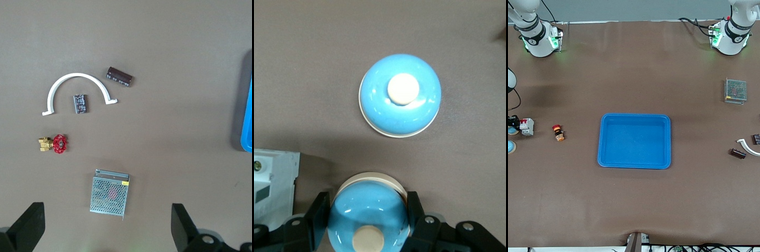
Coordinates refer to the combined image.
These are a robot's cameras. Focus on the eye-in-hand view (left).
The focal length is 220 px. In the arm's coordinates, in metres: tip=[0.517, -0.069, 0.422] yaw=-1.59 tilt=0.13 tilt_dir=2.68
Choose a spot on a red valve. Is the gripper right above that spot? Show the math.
Red valve: pixel (55, 143)
Where the gripper would land: (126, 124)
Offset right in the picture ≈ -0.186 m
Offset up in the picture ≈ -0.044 m
Picture right, in the arm's axes = (cos(yaw), sin(yaw)) = (cos(-1.59), sin(-1.59)) = (-0.019, -1.000)
Picture up, in the arm's axes = (-sin(yaw), cos(yaw)) = (1.000, -0.019)
Move = offset right * picture right + offset up * picture up = -0.186 * (-0.019, -1.000) + (-0.044) * (1.000, -0.019) = (-0.040, 0.187) m
Goal = tip + move = (0.517, -0.069) + (-0.040, 0.187) = (0.477, 0.118) m
Distance to move = sqrt((-0.040)^2 + 0.187^2) = 0.191 m
Lined up (within 0.02 m)? 0.191 >= 0.02, so no
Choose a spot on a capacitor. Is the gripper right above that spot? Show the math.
Capacitor: pixel (119, 75)
Where the gripper would land: (126, 124)
Offset right in the picture ≈ -0.011 m
Offset up in the picture ≈ 0.127 m
Picture right, in the arm's axes = (cos(yaw), sin(yaw)) = (cos(-1.59), sin(-1.59)) = (-0.019, -1.000)
Picture up, in the arm's axes = (-sin(yaw), cos(yaw)) = (1.000, -0.019)
Move = offset right * picture right + offset up * picture up = -0.011 * (-0.019, -1.000) + 0.127 * (1.000, -0.019) = (0.127, 0.009) m
Goal = tip + move = (0.517, -0.069) + (0.127, 0.009) = (0.644, -0.060) m
Distance to move = sqrt(0.127^2 + 0.009^2) = 0.127 m
Lined up (within 0.02 m)? 0.127 >= 0.02, so no
